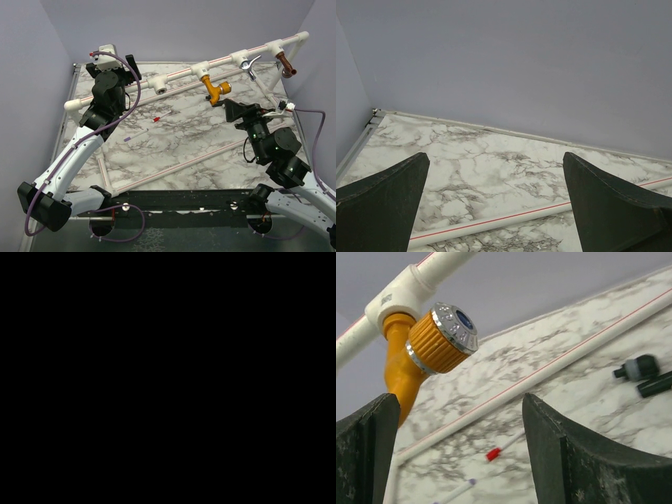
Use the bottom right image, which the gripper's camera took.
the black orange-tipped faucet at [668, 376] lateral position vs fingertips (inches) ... right by 12.1
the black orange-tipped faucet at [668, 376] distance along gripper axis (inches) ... 7.1
